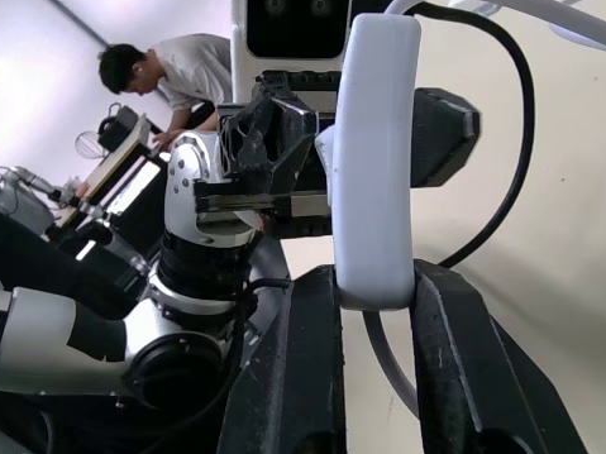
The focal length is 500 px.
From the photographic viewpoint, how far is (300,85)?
0.597 ft

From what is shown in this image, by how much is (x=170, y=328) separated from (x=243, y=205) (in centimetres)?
16.8

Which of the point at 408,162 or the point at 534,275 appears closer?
the point at 408,162

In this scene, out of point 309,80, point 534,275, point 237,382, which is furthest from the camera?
point 534,275

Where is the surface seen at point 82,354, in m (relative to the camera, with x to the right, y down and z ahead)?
(-0.142, 0.083, 0.324)

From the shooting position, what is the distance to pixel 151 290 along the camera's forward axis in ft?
1.114

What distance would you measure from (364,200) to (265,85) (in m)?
0.104

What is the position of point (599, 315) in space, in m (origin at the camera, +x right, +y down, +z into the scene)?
(0.148, 0.044, 0.242)

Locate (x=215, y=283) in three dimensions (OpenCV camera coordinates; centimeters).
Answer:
(-5.6, 3.7, 32.5)

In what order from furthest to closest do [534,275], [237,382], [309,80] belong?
[534,275] → [309,80] → [237,382]

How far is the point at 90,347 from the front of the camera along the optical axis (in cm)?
32.7

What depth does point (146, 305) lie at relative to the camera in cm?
34.8

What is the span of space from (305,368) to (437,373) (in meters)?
0.020

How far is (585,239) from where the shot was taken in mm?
273

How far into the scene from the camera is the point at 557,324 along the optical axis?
0.844 ft

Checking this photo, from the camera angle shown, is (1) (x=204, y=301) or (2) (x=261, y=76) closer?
(2) (x=261, y=76)

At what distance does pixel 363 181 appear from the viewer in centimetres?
8.7

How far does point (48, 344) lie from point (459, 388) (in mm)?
313

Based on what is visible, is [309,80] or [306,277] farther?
[309,80]

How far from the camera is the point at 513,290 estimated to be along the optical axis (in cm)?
29.1

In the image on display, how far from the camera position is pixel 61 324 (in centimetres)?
32.1

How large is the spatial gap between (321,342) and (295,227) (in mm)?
114
